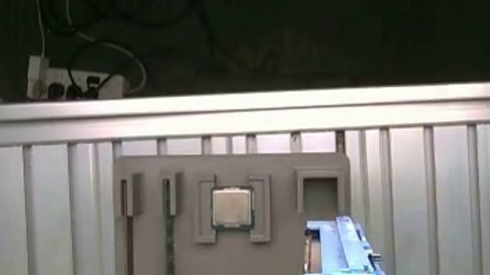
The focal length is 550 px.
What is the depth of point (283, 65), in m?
1.329
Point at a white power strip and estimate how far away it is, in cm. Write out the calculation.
Position in the image: (43, 79)
Endpoints: (27, 77), (127, 83)
Apparent size = √((127 − 27)² + (83 − 77)²) = 100 px
Real size ≈ 22.8 cm
Distance = focal length × real size / apparent size = 550 × 22.8 / 100 = 125.4 cm
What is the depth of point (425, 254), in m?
0.496
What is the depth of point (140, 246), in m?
0.477
